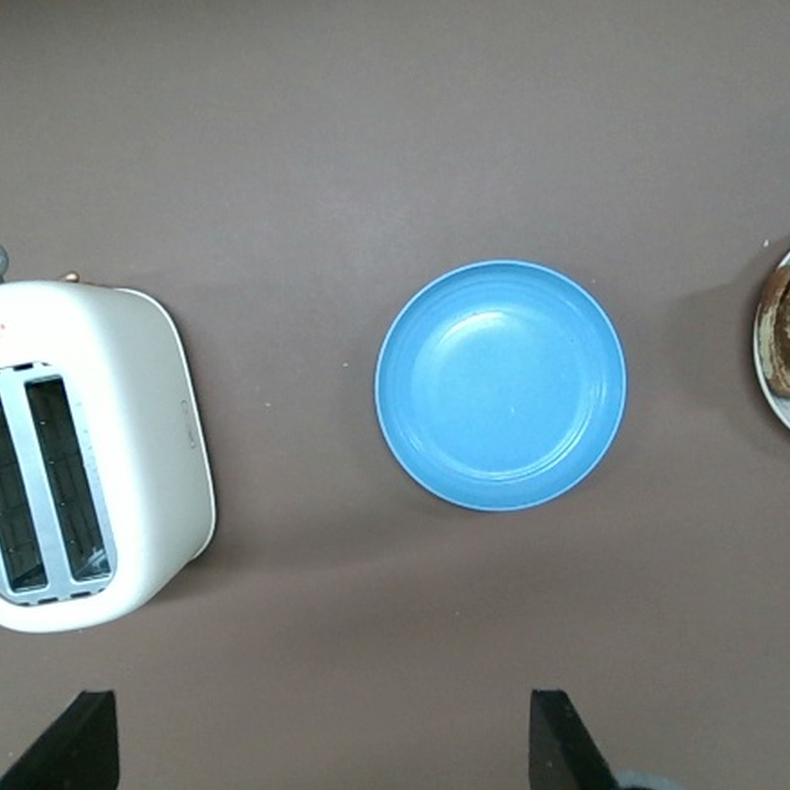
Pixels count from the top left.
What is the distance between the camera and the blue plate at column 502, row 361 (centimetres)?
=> 56.9 cm
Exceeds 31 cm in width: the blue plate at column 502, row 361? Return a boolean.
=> false
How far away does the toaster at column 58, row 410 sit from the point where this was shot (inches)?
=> 18.0 in
